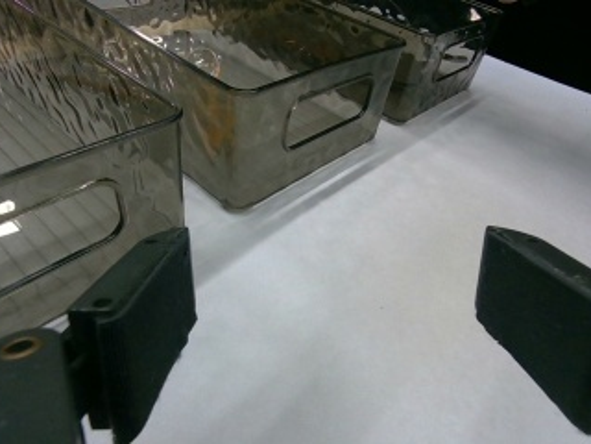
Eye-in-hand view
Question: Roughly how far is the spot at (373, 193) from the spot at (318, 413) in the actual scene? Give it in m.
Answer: My estimate is 0.153 m.

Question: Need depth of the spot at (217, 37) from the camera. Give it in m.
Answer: 0.406 m or so.

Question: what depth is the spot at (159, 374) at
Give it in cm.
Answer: About 7.8 cm.

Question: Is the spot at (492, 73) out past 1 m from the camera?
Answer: No

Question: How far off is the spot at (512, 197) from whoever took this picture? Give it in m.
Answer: The spot at (512, 197) sits about 0.289 m away.

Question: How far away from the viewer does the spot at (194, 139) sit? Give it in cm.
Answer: About 22.6 cm from the camera.

